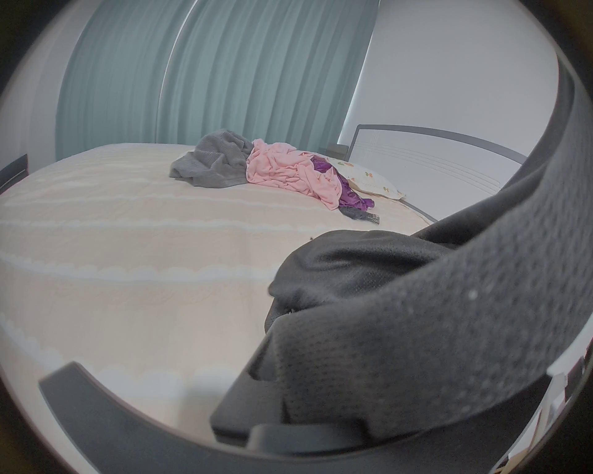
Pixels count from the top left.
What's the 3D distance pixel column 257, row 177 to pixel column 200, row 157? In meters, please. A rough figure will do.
I'd say 0.13 m.

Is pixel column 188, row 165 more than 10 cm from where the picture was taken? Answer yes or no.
yes

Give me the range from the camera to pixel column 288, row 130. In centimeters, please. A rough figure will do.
It's 129 cm away.

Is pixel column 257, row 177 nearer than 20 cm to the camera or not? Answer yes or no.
no

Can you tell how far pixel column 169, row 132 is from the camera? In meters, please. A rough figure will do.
Approximately 0.98 m.

